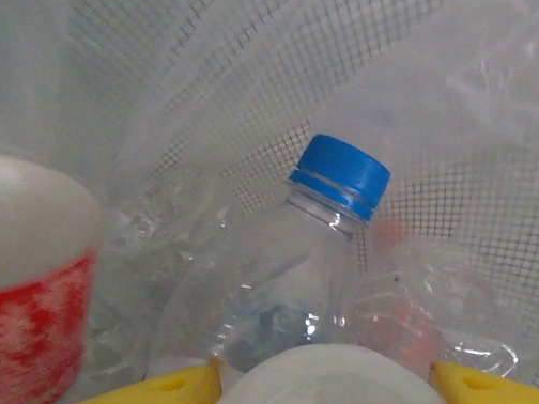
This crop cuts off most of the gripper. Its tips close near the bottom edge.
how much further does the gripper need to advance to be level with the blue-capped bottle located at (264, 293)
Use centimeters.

About 3.4 centimeters.

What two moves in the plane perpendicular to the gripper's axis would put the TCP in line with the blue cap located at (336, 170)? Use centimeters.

It's 0.5 centimeters to the right and 3.2 centimeters up.

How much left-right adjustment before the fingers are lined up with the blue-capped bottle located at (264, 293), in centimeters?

1.6 centimeters to the left, approximately.

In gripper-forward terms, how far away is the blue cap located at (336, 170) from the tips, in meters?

0.059 meters or so.

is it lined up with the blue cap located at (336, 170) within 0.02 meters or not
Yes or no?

no

